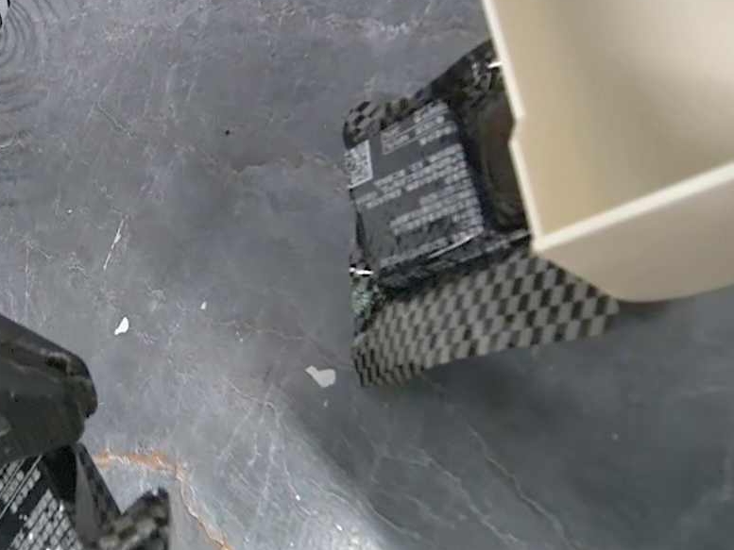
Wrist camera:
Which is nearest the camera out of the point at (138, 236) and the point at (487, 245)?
point at (487, 245)
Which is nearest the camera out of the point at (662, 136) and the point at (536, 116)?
point at (536, 116)
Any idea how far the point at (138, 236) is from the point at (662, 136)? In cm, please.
20.1
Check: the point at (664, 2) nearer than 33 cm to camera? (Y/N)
Y
